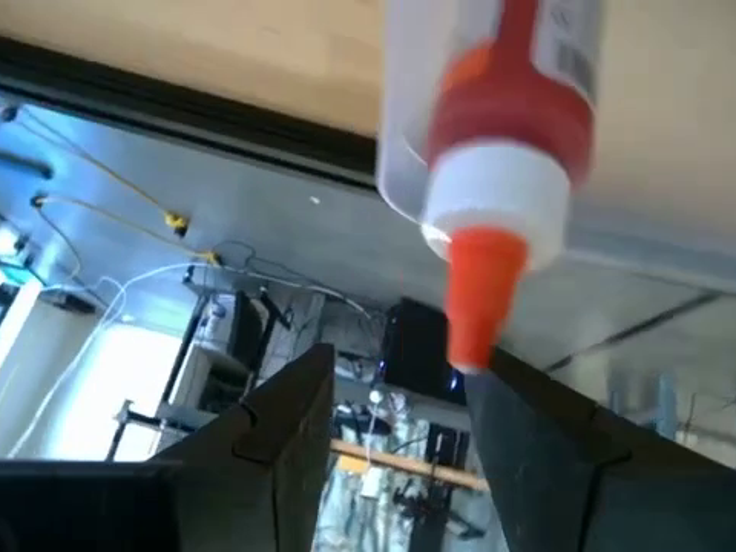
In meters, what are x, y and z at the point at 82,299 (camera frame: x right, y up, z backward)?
(-2.379, -0.197, -4.056)

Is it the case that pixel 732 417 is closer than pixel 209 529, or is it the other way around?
pixel 209 529

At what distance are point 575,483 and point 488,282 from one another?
44 millimetres

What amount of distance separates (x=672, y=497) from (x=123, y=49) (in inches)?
9.65

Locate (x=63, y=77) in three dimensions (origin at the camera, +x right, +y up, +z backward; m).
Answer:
(-0.141, 0.092, -0.226)

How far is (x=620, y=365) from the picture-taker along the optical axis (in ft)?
9.61

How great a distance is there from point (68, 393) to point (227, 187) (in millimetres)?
2788

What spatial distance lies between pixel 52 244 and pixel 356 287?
7.205 feet

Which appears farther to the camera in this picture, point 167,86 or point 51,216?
point 51,216

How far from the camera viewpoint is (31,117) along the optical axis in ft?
6.46

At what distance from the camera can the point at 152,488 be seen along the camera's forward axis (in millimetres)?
35

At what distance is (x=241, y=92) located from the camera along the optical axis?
8.69 inches

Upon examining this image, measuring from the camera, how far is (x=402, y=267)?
2.40 metres

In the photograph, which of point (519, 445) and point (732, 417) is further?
point (732, 417)

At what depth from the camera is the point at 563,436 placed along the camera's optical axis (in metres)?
0.07

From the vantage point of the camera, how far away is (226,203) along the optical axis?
2.21 metres

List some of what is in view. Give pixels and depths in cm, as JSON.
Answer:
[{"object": "red food coloring bottle", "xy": [515, 92], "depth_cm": 10.7}]

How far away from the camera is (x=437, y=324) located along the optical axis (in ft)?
9.90
